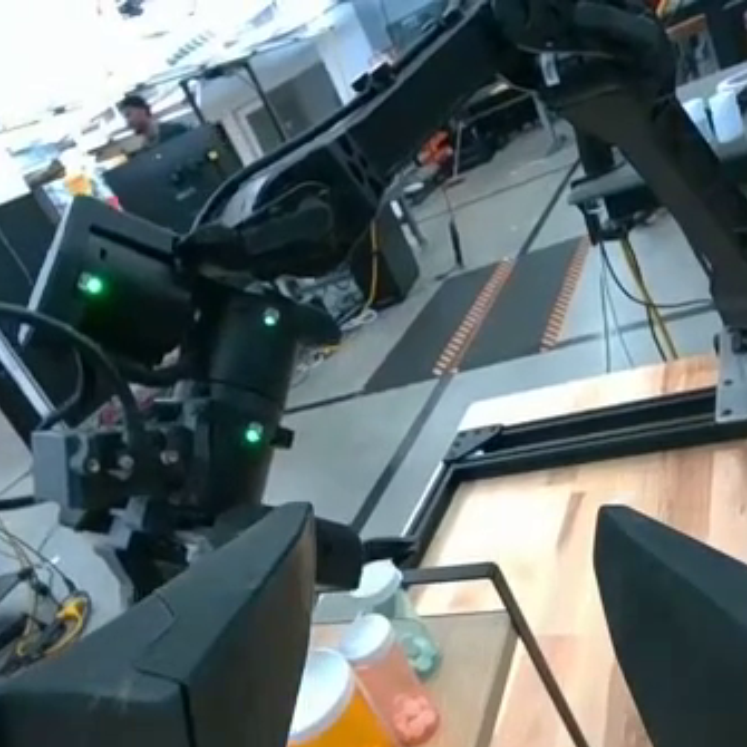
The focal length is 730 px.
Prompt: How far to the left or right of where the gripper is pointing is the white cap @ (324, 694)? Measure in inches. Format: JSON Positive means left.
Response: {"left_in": 1.5}

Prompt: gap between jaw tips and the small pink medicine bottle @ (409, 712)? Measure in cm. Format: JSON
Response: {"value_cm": 25.9}

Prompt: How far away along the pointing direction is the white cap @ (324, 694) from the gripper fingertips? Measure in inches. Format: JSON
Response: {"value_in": 5.7}

